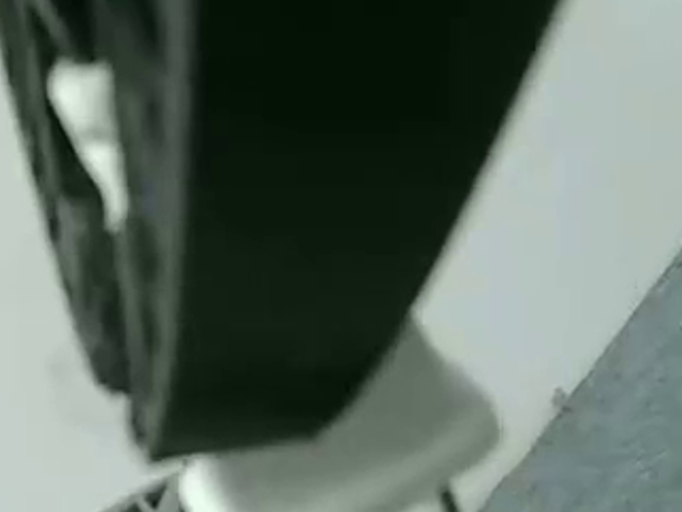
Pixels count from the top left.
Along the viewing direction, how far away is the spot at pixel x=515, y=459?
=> approx. 582 millimetres
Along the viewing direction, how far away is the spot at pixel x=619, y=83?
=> approx. 695 millimetres
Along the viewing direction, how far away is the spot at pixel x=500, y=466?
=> approx. 578 millimetres
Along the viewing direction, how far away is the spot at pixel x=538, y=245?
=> approx. 634 millimetres
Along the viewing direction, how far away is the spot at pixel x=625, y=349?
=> approx. 607 millimetres
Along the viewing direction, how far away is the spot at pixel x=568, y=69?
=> approx. 680 millimetres
